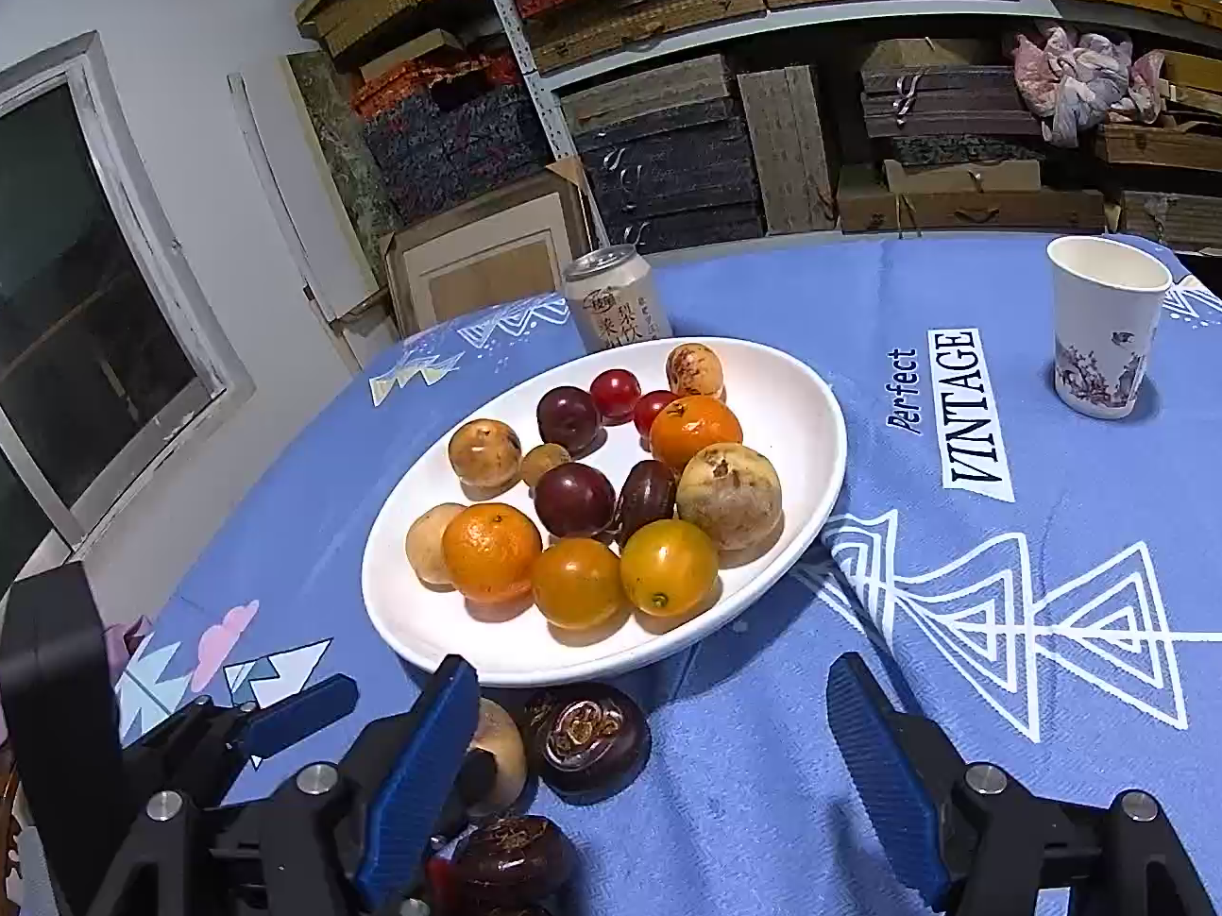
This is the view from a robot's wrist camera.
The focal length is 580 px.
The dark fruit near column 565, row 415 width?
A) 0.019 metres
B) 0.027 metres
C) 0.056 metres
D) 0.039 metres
D
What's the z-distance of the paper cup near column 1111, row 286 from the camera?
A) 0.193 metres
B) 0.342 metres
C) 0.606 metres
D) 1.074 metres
A
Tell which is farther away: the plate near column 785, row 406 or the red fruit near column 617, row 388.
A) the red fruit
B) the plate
A
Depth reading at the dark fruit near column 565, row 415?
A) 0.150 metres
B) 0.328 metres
B
